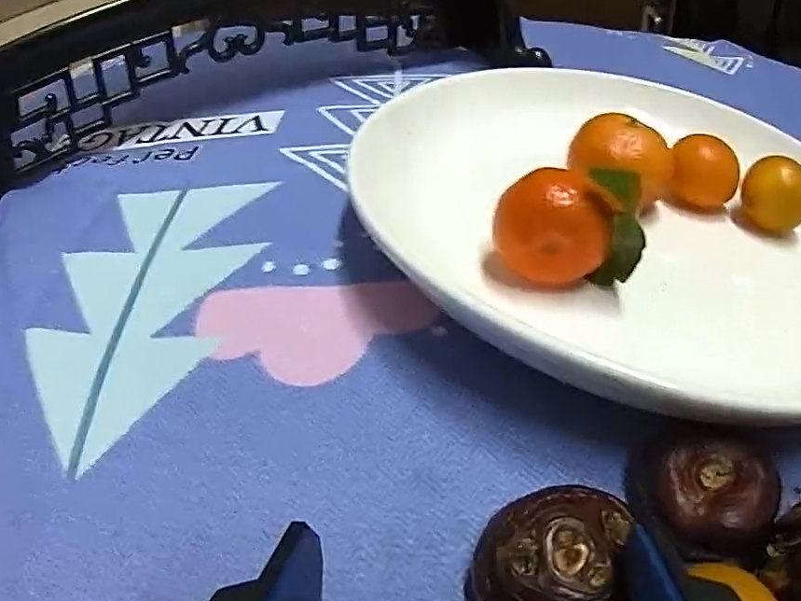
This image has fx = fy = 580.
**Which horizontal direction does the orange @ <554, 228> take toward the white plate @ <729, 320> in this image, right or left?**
Right.

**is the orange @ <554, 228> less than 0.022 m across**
No.

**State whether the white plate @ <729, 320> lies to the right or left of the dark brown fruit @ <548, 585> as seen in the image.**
Right.

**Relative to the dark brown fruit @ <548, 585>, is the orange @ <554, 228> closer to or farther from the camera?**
Farther.

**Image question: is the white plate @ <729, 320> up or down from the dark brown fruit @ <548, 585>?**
Up.

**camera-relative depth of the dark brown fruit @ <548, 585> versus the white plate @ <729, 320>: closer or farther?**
Closer.

